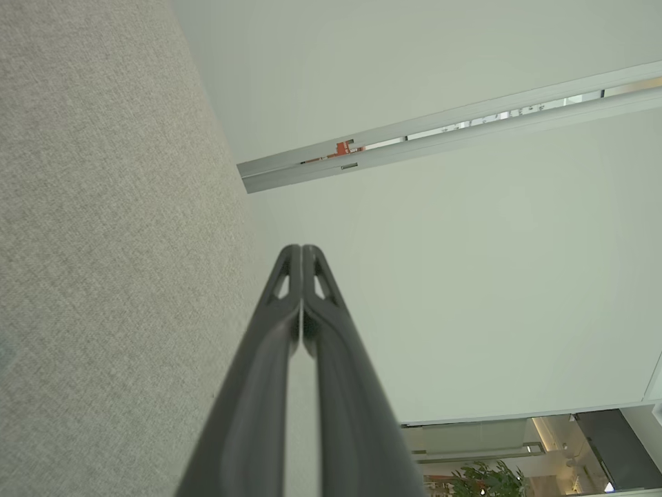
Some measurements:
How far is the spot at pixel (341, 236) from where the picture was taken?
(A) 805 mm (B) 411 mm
A
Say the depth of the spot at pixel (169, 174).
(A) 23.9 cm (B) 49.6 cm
A
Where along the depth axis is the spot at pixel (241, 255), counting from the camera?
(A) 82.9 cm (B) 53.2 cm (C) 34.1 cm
C
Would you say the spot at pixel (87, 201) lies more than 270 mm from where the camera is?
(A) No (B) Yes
A
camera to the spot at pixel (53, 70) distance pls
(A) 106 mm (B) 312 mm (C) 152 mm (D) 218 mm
C
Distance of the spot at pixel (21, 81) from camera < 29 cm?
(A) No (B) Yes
B
